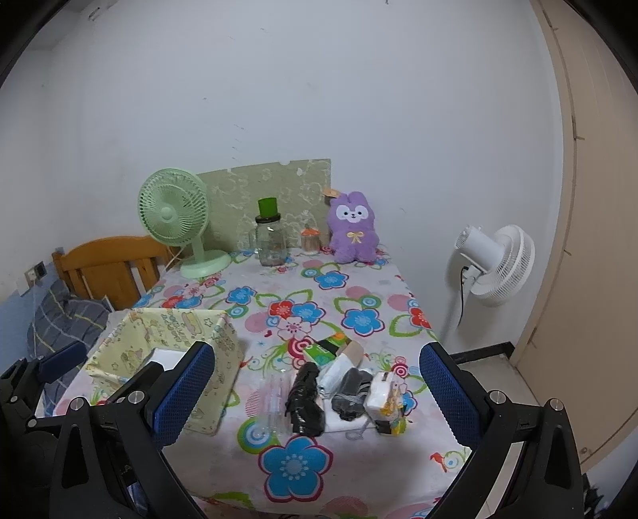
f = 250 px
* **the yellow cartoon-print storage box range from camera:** 13.8 inches
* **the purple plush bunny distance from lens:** 26.3 inches
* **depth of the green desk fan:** 20.4 inches
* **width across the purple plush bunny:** 4.8 inches
